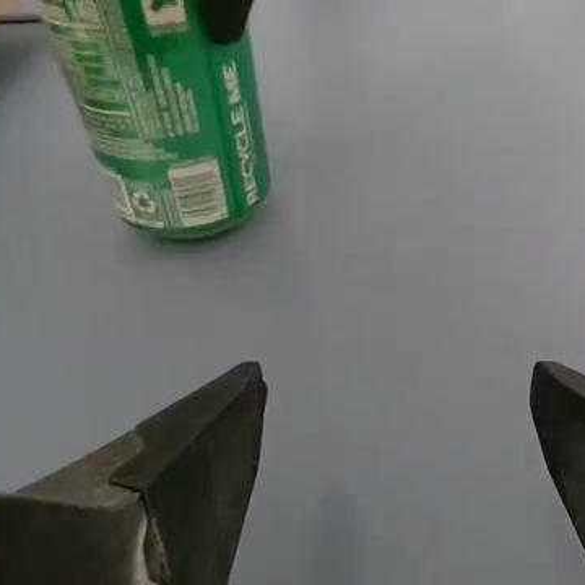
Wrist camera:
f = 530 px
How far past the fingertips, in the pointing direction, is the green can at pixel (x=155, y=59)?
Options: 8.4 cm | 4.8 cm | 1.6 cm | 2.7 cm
8.4 cm
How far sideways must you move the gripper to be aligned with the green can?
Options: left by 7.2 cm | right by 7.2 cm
left by 7.2 cm
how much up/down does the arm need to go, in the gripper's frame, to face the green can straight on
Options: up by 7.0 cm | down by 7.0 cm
up by 7.0 cm
